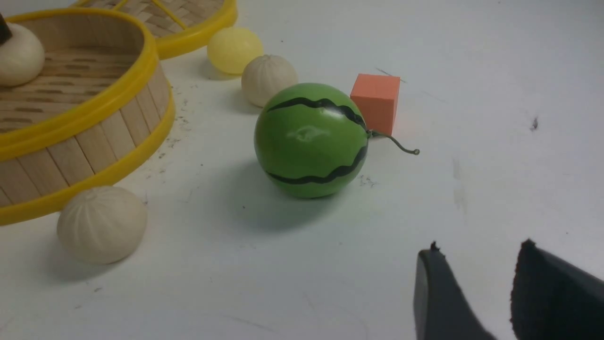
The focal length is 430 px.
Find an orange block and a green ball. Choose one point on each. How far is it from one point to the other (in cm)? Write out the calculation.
Orange block: pixel (374, 95), depth ~ 31.8 cm
Green ball: pixel (311, 133), depth ~ 24.7 cm
Difference in the image plane ~ 5.9 cm
Depth difference = 31.8 - 24.7 = 7.1 cm
Distance = sqrt(difference in the image plane**2 + depth difference**2) = sqrt(5.9**2 + 7.1**2) = 9.2 cm
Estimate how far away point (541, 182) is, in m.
0.291
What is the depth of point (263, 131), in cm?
26.1
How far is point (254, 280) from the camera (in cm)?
25.3
